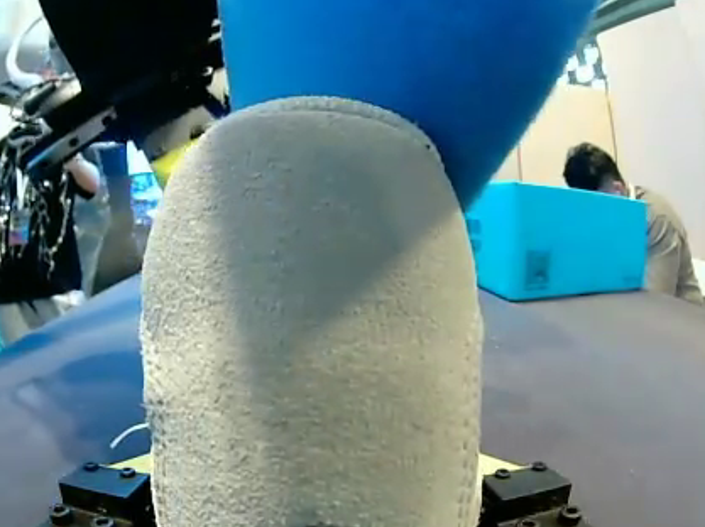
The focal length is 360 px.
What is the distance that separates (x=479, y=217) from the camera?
0.461 meters

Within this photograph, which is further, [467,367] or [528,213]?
[528,213]

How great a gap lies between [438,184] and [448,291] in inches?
0.84

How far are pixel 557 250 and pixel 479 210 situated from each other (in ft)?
0.389

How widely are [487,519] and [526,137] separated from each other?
2.752 metres

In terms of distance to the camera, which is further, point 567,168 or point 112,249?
point 112,249

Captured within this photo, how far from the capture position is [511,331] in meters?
0.304

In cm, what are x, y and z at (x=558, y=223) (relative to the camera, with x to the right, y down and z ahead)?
(25.7, -5.8, 39.1)

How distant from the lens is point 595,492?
0.104 meters

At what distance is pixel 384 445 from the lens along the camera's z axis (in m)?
0.051

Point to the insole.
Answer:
[428,21]

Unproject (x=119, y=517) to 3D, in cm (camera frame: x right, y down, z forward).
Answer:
(-5.3, 5.7, 5.3)

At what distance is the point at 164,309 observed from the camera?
5.8 cm

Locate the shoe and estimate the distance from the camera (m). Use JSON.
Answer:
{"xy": [310, 342], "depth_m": 0.055}

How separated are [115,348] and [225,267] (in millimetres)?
321

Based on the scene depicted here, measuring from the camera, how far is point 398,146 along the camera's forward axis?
0.216 ft

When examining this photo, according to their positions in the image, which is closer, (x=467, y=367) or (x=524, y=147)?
(x=467, y=367)

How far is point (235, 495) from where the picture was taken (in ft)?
0.152

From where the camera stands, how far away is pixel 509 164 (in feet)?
7.826
